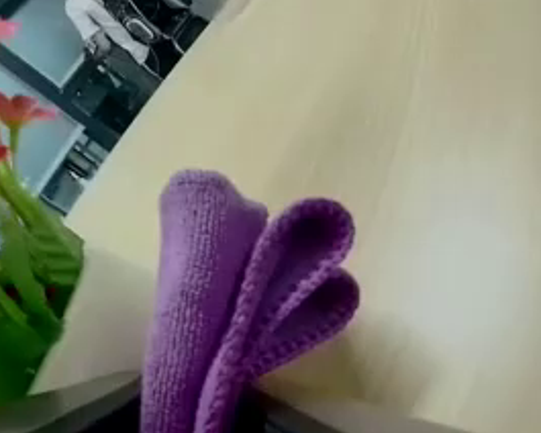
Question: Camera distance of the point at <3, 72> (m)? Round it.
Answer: Maybe 1.58 m.

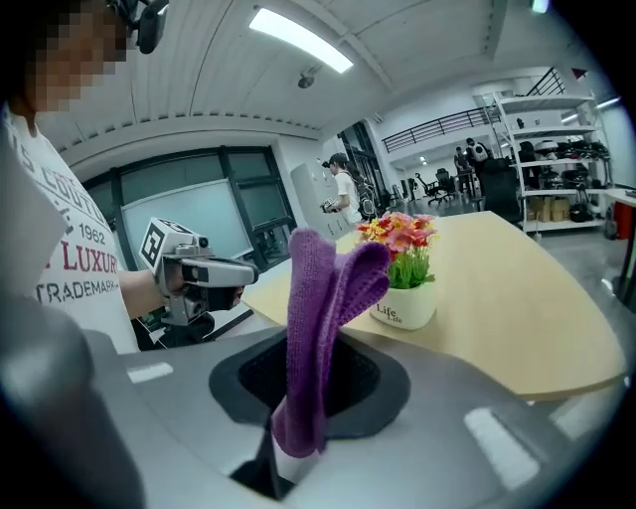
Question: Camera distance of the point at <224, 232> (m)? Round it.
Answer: Maybe 2.08 m.

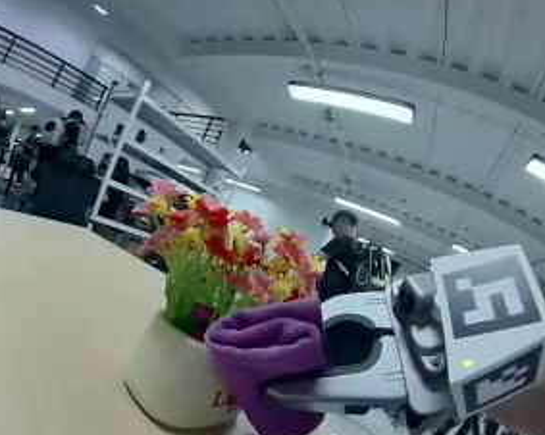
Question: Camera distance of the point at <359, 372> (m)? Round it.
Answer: Maybe 0.18 m.

